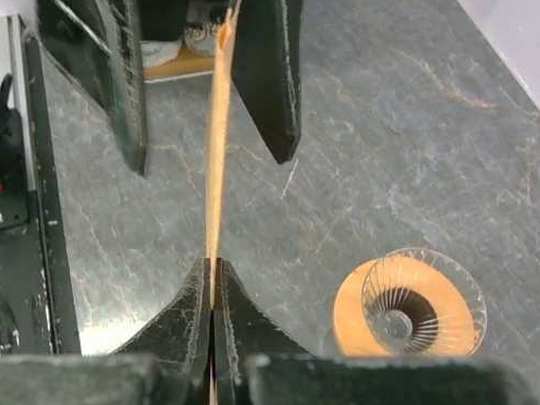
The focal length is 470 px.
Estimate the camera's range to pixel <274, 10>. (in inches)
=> 6.2 inches
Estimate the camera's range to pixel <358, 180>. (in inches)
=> 26.0 inches
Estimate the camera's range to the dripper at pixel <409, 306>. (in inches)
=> 17.2 inches
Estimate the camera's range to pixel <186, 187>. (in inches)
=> 25.0 inches
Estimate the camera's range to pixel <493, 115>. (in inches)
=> 28.6 inches
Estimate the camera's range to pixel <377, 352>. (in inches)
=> 15.9 inches
